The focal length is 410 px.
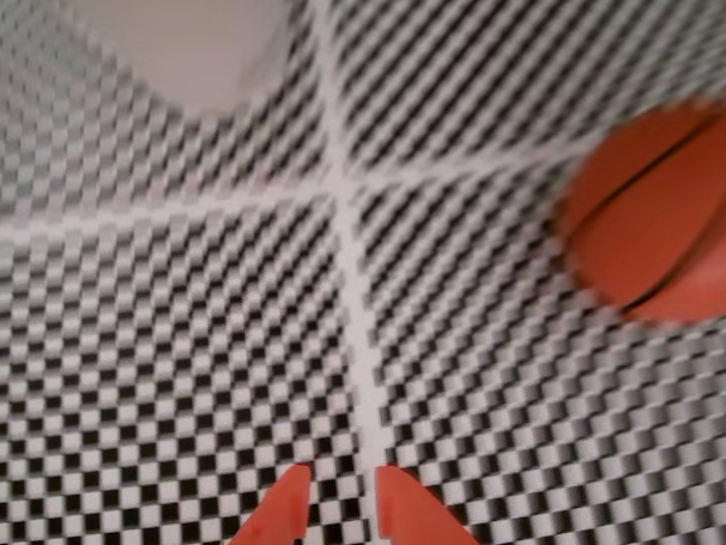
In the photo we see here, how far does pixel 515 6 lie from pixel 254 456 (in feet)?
0.63

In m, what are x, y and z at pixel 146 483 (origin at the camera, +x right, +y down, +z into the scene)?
(-0.070, 0.068, 0.134)

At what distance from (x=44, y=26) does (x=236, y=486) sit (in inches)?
7.29

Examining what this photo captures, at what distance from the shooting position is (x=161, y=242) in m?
0.15

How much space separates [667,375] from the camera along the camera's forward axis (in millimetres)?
142

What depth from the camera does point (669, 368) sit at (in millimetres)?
142

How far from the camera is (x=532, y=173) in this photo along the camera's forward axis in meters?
0.15

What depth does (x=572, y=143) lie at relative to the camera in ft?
0.51

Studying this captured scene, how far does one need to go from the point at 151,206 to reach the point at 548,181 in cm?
14.4

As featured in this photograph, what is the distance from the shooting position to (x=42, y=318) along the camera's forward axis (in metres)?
0.14

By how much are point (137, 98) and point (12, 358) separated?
0.10 meters

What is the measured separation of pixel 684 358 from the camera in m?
0.14

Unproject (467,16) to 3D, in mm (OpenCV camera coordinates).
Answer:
(41, -100, 164)

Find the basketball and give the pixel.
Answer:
(664,222)

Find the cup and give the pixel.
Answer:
(186, 43)

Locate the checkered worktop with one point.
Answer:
(198, 379)

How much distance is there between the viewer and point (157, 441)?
136 millimetres
